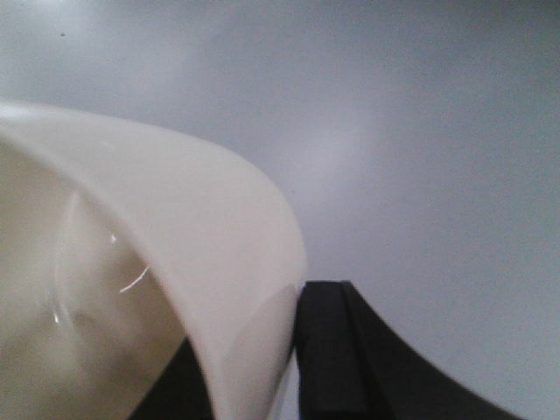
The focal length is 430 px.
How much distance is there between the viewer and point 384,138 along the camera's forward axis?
124.5 centimetres

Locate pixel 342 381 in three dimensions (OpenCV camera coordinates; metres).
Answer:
(0.011, 0.034, 0.081)

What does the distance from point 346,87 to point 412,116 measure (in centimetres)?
23.9

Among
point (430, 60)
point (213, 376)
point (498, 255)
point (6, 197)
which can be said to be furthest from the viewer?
point (430, 60)

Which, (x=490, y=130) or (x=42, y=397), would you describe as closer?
(x=42, y=397)

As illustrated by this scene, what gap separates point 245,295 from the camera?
112 millimetres

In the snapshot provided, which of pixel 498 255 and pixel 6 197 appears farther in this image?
pixel 498 255

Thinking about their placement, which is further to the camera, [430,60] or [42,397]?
[430,60]

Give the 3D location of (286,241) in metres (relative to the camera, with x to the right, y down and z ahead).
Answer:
(0.003, 0.027, 0.253)

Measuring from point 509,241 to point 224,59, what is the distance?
3.622 feet

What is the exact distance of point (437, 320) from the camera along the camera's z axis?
38.70 inches

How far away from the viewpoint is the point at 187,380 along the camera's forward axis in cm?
7.6

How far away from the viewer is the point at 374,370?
0.08 m

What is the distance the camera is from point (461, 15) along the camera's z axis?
144.1 centimetres

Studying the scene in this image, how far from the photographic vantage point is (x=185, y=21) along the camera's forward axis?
1.76m

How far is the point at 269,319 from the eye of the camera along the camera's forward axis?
0.10 m

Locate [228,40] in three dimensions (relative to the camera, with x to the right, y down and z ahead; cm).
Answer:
(-19.6, -58.4, 163.7)

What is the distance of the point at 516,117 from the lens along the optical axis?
1.19 metres

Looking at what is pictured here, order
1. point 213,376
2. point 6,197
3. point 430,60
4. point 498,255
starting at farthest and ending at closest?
point 430,60 → point 498,255 → point 6,197 → point 213,376

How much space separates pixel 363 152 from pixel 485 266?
17.03 inches

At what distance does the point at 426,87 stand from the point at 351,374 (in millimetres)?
1347

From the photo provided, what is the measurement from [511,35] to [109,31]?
1522 mm

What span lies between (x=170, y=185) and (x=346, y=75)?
1300 millimetres
